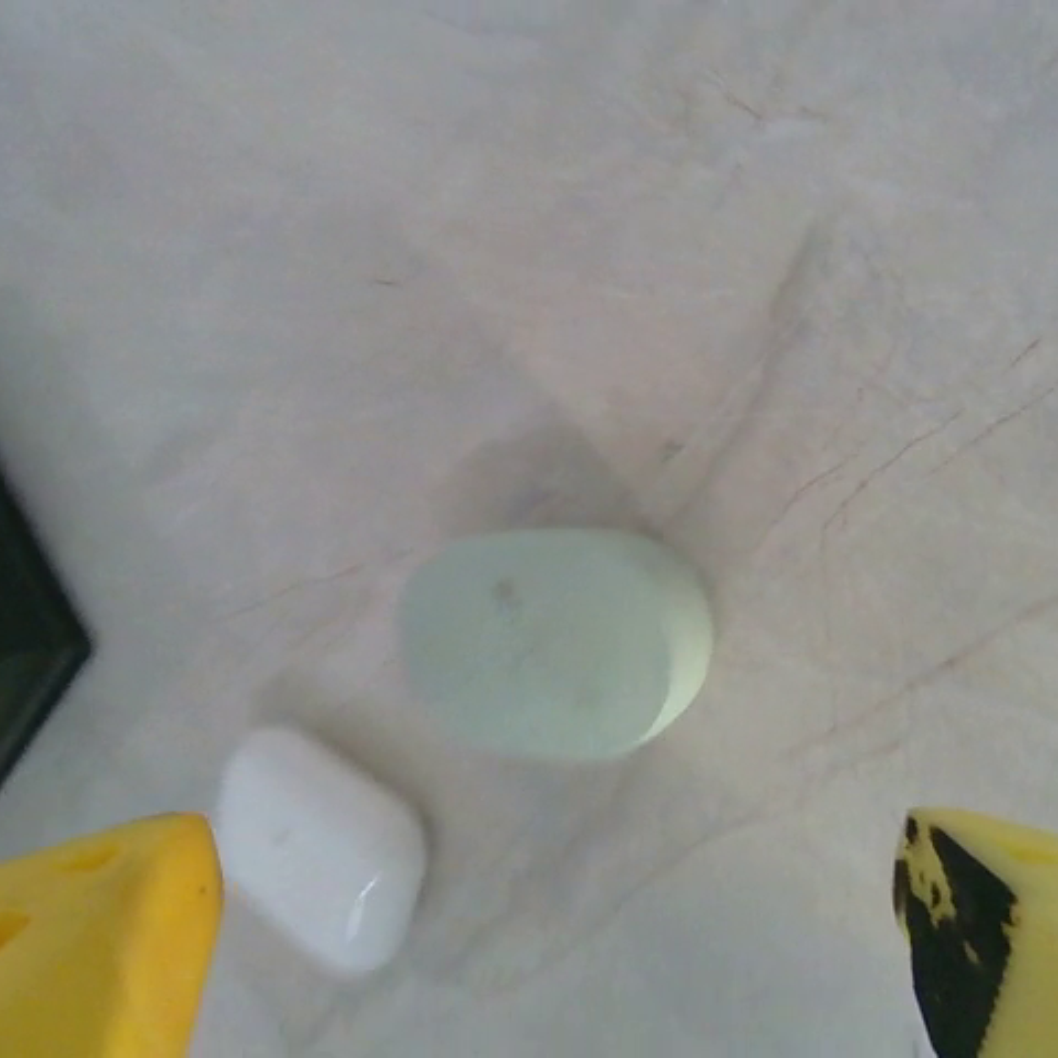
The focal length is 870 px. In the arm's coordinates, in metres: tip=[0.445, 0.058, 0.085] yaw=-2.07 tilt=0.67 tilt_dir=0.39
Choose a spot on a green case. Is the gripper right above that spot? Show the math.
Green case: pixel (552, 642)
Where the gripper would land: (769, 704)
Error right in the image ≈ -0.029 m
Error up in the image ≈ 0.014 m
Image right, in the arm's axes = (cos(yaw), sin(yaw)) = (cos(-2.07), sin(-2.07)) = (-0.479, -0.878)
Image up, in the arm's axes = (-sin(yaw), cos(yaw)) = (0.878, -0.479)
Move = error right * image right + error up * image up = -0.029 * (-0.479, -0.878) + 0.014 * (0.878, -0.479) = (0.026, 0.019) m
Target = tip + move = (0.445, 0.058) + (0.026, 0.019) = (0.471, 0.077) m
Length of the move = sqrt(0.026^2 + 0.019^2) = 0.032 m
Lined up (within 0.02 m)? 0.032 >= 0.02, so no
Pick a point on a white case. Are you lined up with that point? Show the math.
White case: pixel (318, 849)
Where the gripper would land: (769, 704)
Error right in the image ≈ -0.096 m
Error up in the image ≈ -0.040 m
Image right, in the arm's axes = (cos(yaw), sin(yaw)) = (cos(-2.07), sin(-2.07)) = (-0.479, -0.878)
Image up, in the arm's axes = (-sin(yaw), cos(yaw)) = (0.878, -0.479)
Move = error right * image right + error up * image up = -0.096 * (-0.479, -0.878) + (-0.040) * (0.878, -0.479) = (0.011, 0.103) m
Target = tip + move = (0.445, 0.058) + (0.011, 0.103) = (0.456, 0.161) m
Length of the move = sqrt(0.011^2 + 0.103^2) = 0.104 m
Lined up (within 0.02 m)? 0.104 >= 0.02, so no
